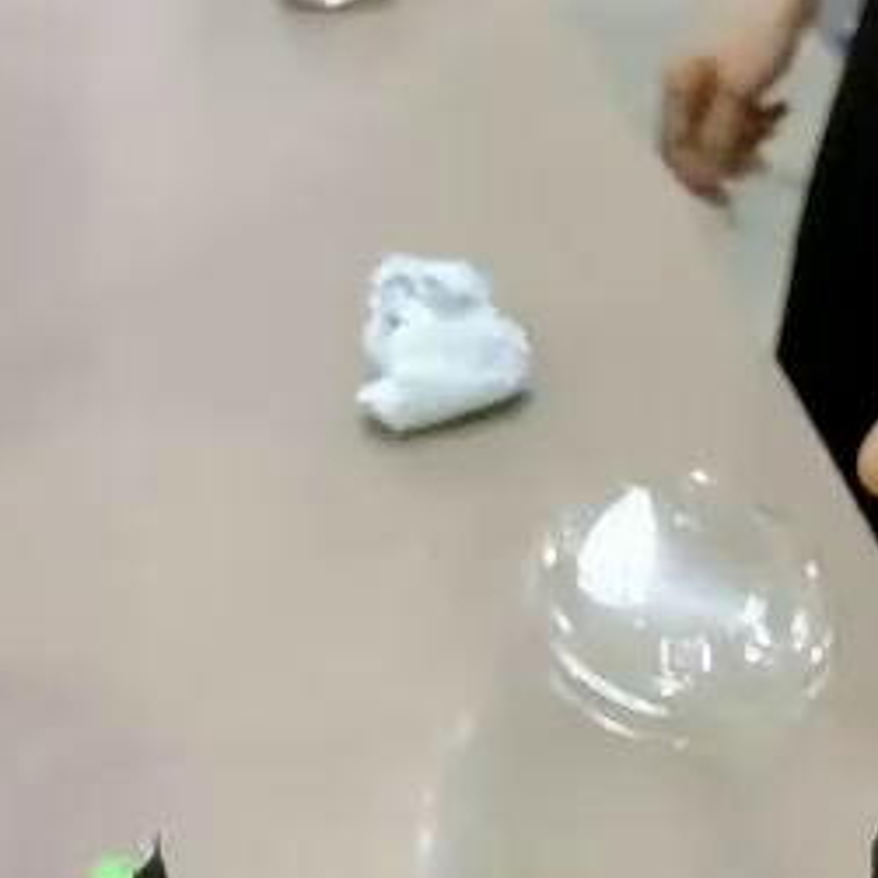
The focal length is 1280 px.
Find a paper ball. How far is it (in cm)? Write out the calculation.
Location: (442, 341)
Endpoints: (440, 426), (457, 259)
Size in pixels = sqrt((457 - 440)**2 + (426 - 259)**2) = 168 px
Actual size ~ 5.1 cm
Distance from the camera = focal length * actual size / size in pixels = 1280 * 5.1 / 168 = 38.9 cm
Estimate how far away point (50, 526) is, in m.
0.353
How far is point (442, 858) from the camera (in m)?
0.300
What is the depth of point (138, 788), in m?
0.304
